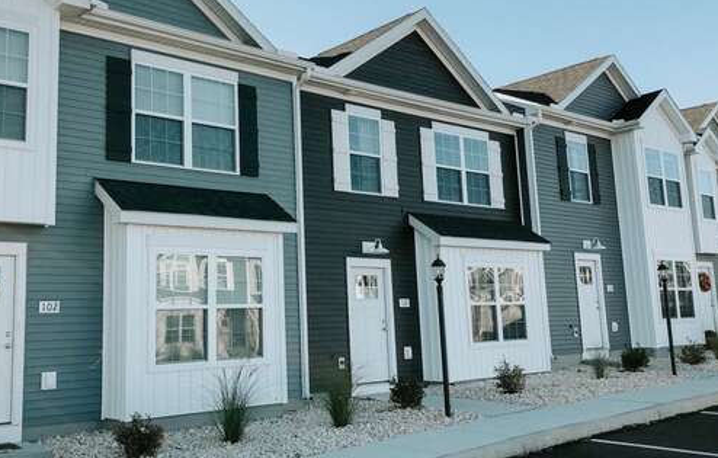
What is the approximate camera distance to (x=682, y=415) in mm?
11046

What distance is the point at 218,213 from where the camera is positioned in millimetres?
10128

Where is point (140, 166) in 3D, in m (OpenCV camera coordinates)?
(-3.10, -0.89, 10.19)

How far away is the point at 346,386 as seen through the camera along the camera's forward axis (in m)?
10.1

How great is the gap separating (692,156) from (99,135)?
16.6 metres

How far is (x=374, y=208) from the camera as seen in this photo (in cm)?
1360

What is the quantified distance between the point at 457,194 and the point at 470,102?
2114 mm

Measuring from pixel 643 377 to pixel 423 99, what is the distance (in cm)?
678

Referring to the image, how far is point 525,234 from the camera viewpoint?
1541cm

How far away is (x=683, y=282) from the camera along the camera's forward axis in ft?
63.9

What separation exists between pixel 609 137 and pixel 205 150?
1170 cm

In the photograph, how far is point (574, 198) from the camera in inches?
696

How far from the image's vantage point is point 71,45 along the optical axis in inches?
381

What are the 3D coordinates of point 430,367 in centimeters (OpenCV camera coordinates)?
(133, 256, 1370)

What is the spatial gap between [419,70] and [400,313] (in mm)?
5023

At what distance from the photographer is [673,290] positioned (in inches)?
751

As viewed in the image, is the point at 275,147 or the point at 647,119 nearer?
the point at 275,147

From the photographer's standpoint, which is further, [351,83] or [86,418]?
[351,83]

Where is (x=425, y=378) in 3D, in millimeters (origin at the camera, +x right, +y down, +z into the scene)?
(1229, 2792, 13786)

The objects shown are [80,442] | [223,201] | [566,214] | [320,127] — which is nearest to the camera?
[80,442]

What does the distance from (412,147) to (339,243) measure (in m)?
2.86

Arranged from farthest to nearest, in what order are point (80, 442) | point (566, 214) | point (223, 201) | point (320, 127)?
point (566, 214) > point (320, 127) > point (223, 201) > point (80, 442)
